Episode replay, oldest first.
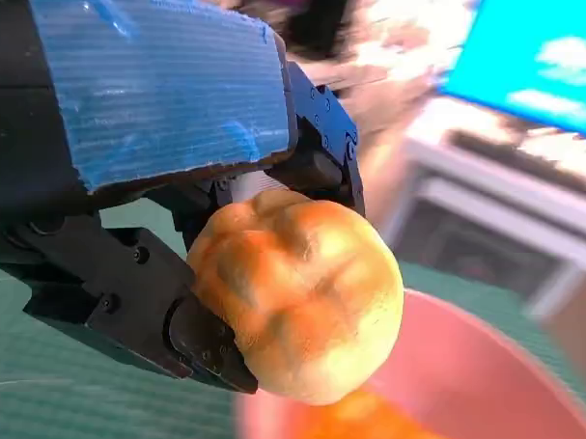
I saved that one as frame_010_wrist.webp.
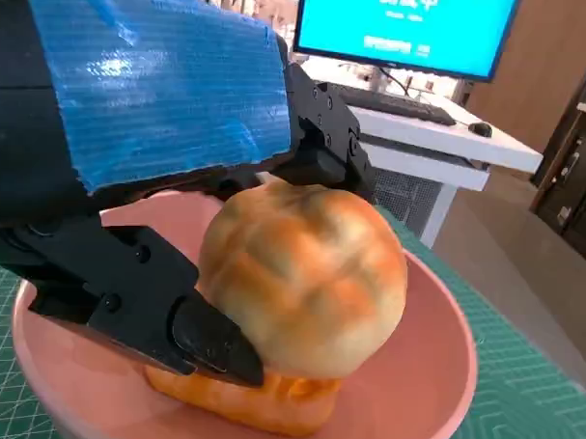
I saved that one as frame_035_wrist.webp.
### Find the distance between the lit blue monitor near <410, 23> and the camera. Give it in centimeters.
105.1 centimeters.

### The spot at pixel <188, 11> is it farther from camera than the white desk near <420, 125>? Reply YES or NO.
NO.

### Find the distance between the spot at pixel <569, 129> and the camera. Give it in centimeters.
306.5 centimeters.

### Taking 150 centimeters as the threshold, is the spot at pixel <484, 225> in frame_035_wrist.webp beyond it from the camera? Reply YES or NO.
YES.

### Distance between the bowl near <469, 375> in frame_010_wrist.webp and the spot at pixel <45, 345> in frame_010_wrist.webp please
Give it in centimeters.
28.4 centimeters.

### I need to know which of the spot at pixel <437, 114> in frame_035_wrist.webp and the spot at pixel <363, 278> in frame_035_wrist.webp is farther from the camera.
The spot at pixel <437, 114> in frame_035_wrist.webp.

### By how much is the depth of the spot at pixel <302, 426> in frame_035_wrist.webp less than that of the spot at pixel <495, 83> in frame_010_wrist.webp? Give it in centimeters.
82.4 centimeters.

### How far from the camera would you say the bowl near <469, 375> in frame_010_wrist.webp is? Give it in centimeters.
25.4 centimeters.

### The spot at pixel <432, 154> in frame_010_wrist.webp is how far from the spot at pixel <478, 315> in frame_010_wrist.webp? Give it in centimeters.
59.0 centimeters.

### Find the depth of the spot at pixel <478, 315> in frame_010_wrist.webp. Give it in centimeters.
42.4 centimeters.

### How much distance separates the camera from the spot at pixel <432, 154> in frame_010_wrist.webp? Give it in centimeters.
93.3 centimeters.

